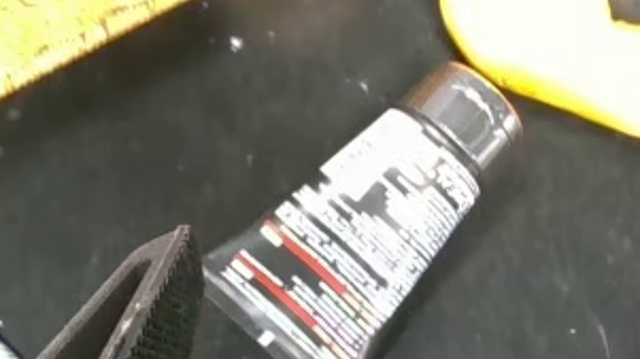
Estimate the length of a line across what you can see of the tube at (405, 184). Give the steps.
True span ≈ 13.2 cm
Opposite edges: (260, 345), (495, 87)
Span in pixels = √((495 - 260)² + (345 - 87)²) = 349 px
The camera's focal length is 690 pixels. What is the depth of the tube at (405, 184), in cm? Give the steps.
Depth = focal length × true span / span in pixels = 690 × 13.2 / 349 = 26.1 cm
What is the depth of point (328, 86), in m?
0.295
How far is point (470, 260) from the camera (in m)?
0.286
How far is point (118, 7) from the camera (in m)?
0.269
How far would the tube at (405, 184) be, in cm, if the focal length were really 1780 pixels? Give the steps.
Depth = focal length × true span / span in pixels = 1780 × 13.2 / 349 = 67.3 cm
